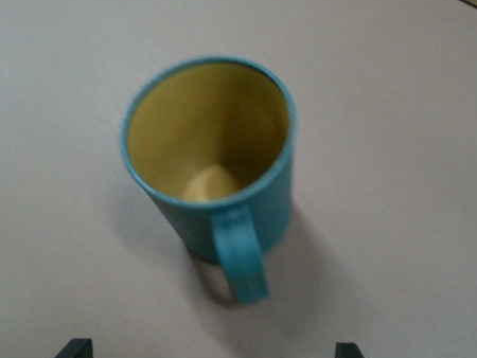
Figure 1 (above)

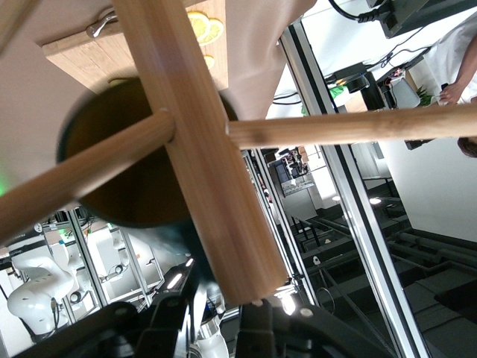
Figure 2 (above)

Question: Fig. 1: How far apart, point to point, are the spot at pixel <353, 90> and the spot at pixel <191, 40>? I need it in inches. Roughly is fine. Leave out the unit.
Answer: 6

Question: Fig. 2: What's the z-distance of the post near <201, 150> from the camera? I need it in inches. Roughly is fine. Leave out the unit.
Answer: 4

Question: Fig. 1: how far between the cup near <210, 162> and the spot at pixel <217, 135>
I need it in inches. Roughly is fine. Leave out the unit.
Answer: 1

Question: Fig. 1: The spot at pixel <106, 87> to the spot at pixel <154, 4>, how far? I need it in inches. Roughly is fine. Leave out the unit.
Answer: 4

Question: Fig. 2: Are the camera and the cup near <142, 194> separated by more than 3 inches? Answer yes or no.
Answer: yes

